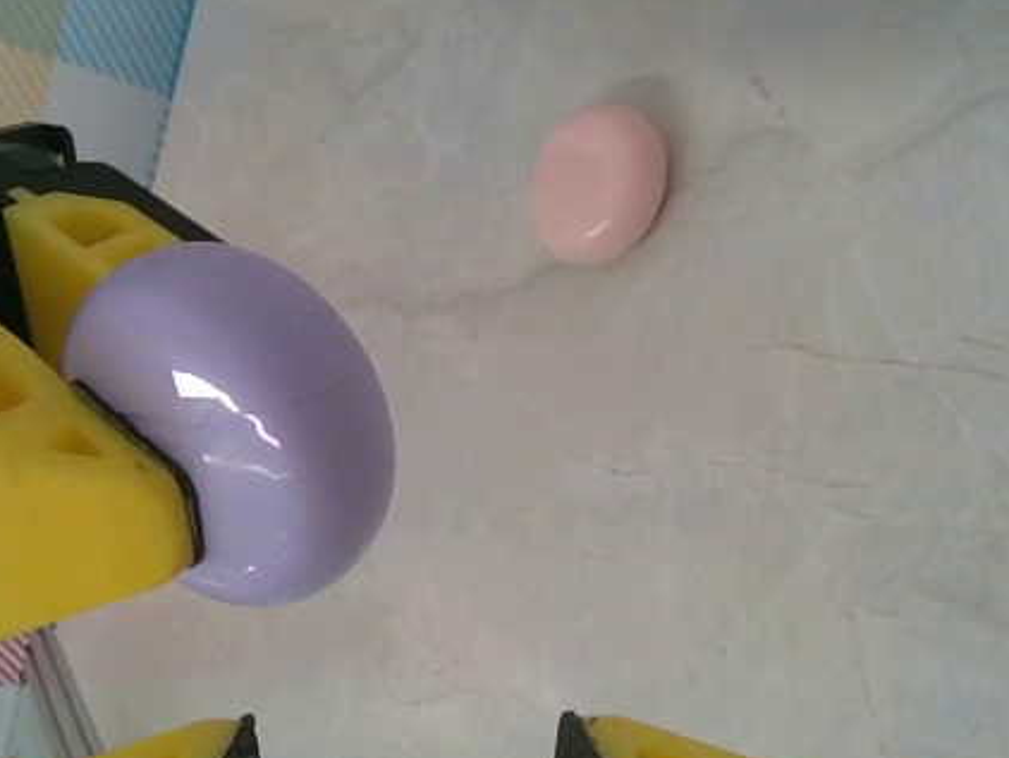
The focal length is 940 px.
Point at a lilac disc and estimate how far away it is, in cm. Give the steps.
Position in the image: (206, 345)
Edges: (153, 251), (336, 579)
Span in pixels = √((336 − 153)² + (579 − 251)²) = 376 px
Actual span ≈ 4.7 cm
Distance from the camera = focal length × actual span / span in pixels = 940 × 4.7 / 376 = 11.8 cm
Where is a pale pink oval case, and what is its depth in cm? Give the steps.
Position in the image: (601, 170)
Edges: (600, 106), (600, 261)
Span in pixels = 261 − 106 = 155 px
Actual span ≈ 4.7 cm
Distance from the camera = focal length × actual span / span in pixels = 940 × 4.7 / 155 = 28.5 cm
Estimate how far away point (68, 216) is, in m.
0.151
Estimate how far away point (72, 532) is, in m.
0.113
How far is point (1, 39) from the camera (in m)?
0.666
